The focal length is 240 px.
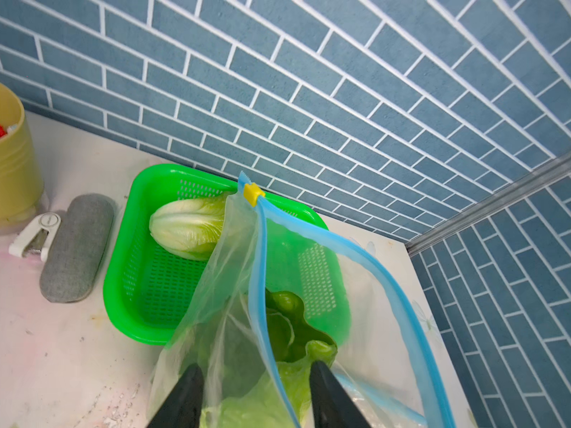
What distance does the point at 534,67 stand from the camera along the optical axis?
0.472 metres

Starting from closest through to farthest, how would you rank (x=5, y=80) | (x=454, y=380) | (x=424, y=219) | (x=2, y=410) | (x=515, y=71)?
(x=2, y=410), (x=5, y=80), (x=515, y=71), (x=454, y=380), (x=424, y=219)

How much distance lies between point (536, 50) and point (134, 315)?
0.703m

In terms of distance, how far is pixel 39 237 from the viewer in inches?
11.45

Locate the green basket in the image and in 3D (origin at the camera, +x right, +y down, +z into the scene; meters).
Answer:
(116,277), at (-0.199, 0.070, 0.256)

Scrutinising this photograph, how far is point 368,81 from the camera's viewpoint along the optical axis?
0.453m

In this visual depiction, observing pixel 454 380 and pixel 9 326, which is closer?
pixel 9 326

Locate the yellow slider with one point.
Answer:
[253,192]

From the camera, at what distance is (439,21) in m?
0.401

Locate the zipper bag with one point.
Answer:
(228, 282)

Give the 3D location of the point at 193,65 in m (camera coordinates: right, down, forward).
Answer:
(-0.156, -0.229, 0.396)

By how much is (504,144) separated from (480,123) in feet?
0.337

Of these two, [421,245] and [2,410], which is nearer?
[2,410]

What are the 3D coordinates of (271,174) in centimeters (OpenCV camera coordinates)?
(-3.9, -8.7, 59.4)

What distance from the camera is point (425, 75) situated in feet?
1.500

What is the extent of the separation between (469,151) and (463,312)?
1.357 ft

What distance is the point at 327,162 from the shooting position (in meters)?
0.581

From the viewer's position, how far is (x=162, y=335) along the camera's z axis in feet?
0.832

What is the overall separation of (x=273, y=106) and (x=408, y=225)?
581mm

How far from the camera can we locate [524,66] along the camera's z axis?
1.538ft
